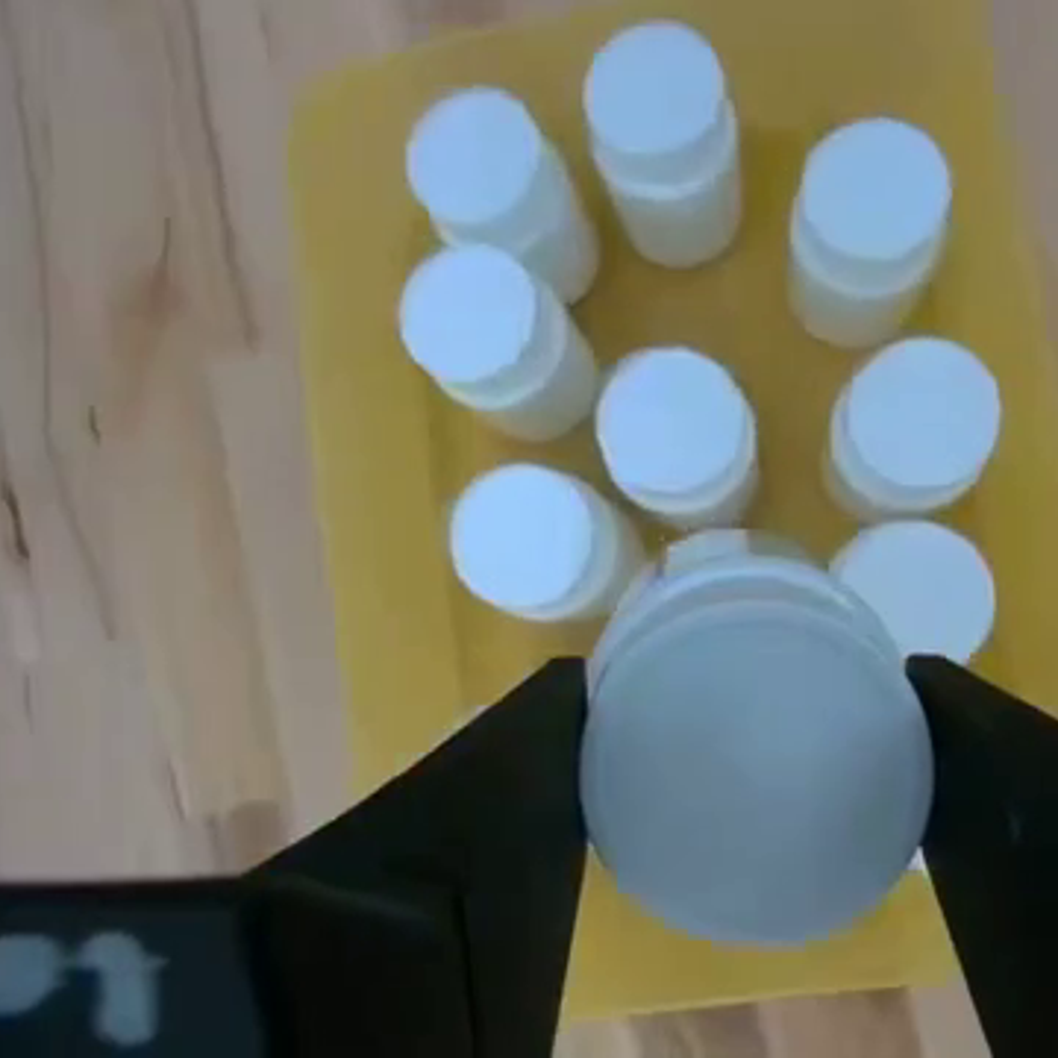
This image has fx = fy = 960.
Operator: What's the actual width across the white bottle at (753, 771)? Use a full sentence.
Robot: To fit around the white bottle at (753, 771), the fingers should spread 0.034 m.
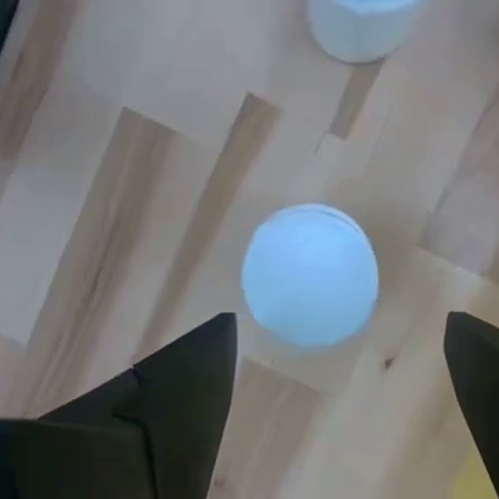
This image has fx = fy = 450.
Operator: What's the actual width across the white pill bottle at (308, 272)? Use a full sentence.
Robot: To fit around the white pill bottle at (308, 272), the fingers should spread 0.036 m.
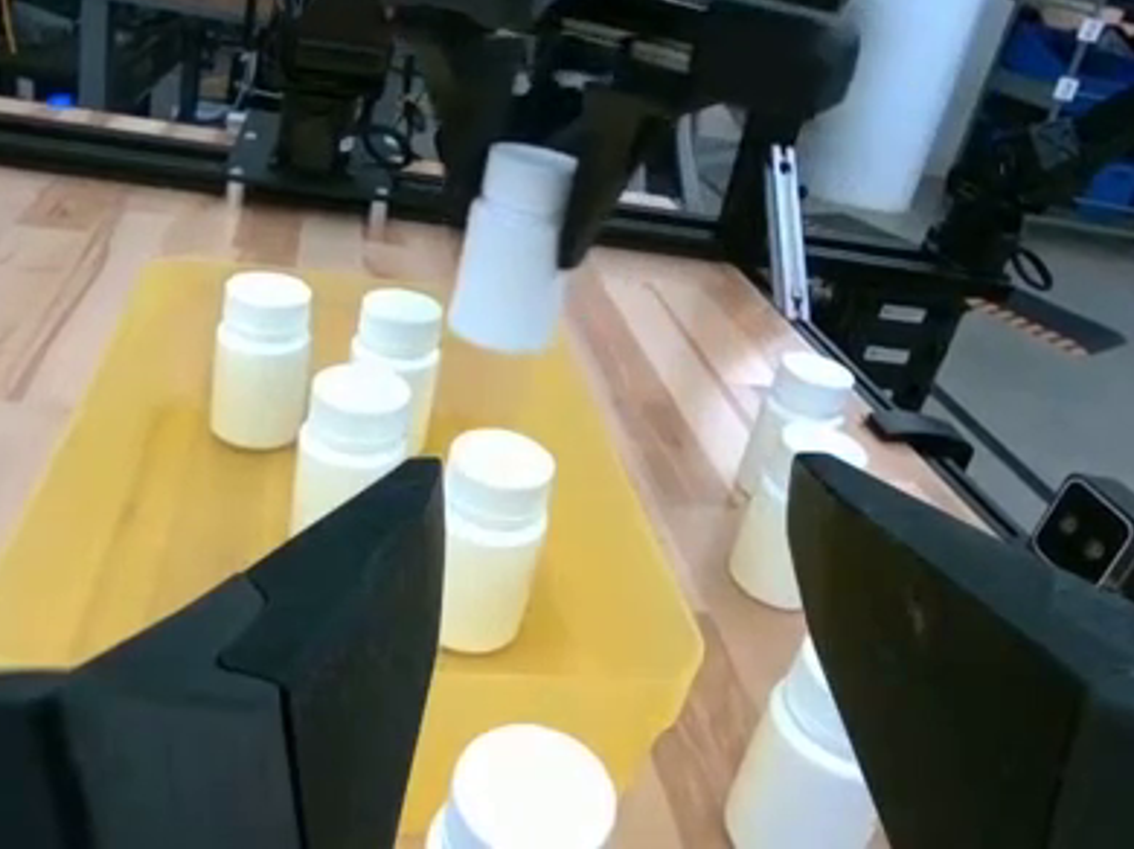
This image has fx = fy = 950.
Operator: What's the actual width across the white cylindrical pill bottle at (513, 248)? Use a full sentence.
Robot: To fit around the white cylindrical pill bottle at (513, 248), the fingers should spread 0.033 m.
